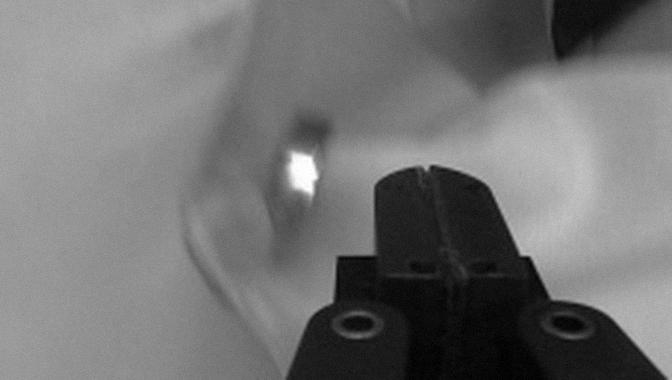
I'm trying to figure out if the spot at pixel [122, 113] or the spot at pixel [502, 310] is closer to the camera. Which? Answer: The spot at pixel [502, 310], it seems.
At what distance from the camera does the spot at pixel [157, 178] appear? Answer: Somewhere near 19.1 centimetres.
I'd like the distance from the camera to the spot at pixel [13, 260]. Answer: Close to 18.1 centimetres.
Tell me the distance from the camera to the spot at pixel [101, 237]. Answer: 18.2 centimetres or so.
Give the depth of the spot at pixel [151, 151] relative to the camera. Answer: Roughly 19.6 centimetres from the viewpoint.
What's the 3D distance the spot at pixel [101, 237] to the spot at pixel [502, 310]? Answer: It comes to 13.5 centimetres.
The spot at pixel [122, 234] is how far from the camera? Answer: Depth: 18.2 centimetres.
